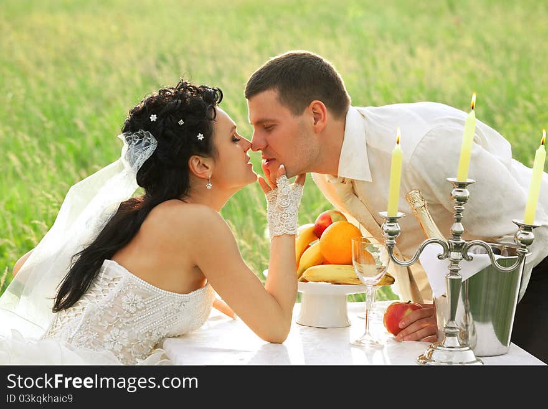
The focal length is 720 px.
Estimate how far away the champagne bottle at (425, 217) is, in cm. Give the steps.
Edges: (411, 190), (435, 238)
Actual size ≈ 19.9 cm
Size in pixels = √((435 - 411)² + (238 - 190)²) = 54 px
Distance = focal length · actual size / size in pixels = 720 · 19.9 / 54 = 265.3 cm
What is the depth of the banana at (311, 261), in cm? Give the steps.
Edges: (319, 241), (298, 277)
Actual size ≈ 18.4 cm
Size in pixels = √((319 - 298)² + (277 - 241)²) = 42 px
Distance = focal length · actual size / size in pixels = 720 · 18.4 / 42 = 315.4 cm
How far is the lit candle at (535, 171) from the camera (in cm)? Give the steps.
Edges: (545, 129), (528, 225)
Actual size ≈ 30.7 cm
Size in pixels = √((545 - 528)² + (225 - 129)²) = 97 px
Distance = focal length · actual size / size in pixels = 720 · 30.7 / 97 = 227.9 cm
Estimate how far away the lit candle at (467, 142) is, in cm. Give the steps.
Edges: (475, 93), (461, 182)
Actual size ≈ 27.7 cm
Size in pixels = √((475 - 461)² + (182 - 93)²) = 90 px
Distance = focal length · actual size / size in pixels = 720 · 27.7 / 90 = 221.6 cm
